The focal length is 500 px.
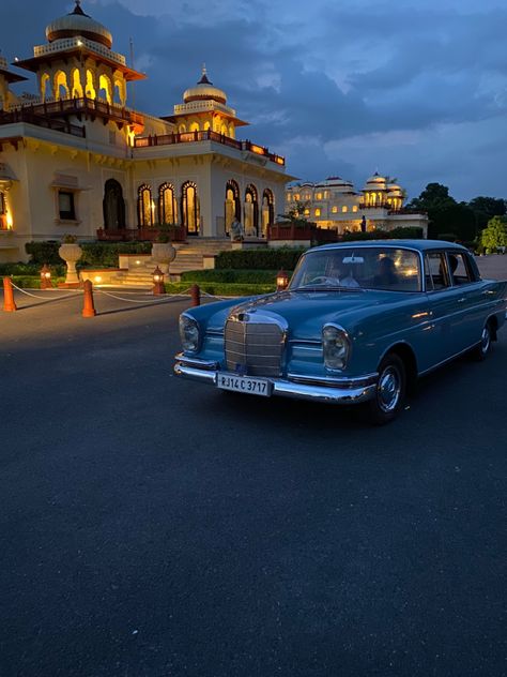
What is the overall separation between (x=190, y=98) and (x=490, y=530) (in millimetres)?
37460

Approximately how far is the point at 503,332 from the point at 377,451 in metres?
6.28

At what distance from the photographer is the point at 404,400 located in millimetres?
5172

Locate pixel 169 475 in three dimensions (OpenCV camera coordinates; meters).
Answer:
(-0.60, 0.97, 3.55)

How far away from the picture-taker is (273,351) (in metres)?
4.25

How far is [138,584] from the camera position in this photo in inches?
94.8

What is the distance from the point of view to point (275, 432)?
14.2ft

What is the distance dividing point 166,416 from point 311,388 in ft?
5.24

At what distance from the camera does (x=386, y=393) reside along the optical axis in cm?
448

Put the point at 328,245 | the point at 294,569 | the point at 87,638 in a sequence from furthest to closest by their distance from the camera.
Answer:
the point at 328,245, the point at 294,569, the point at 87,638

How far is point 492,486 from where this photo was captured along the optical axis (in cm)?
331

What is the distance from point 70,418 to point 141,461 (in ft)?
4.56

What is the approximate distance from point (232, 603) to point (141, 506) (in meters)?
1.08

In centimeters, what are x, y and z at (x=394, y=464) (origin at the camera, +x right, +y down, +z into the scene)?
(104, 93, 367)

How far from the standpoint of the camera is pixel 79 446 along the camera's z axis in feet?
13.5

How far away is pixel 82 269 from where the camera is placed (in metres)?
20.8

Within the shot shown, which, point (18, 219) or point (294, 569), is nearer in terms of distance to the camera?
point (294, 569)

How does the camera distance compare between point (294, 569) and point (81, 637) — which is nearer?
point (81, 637)

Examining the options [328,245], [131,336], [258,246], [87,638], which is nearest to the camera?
[87,638]

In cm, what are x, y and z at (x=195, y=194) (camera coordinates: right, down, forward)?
(-359, -886, 3062)

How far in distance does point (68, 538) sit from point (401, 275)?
3973 millimetres

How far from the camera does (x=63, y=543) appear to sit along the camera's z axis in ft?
9.04
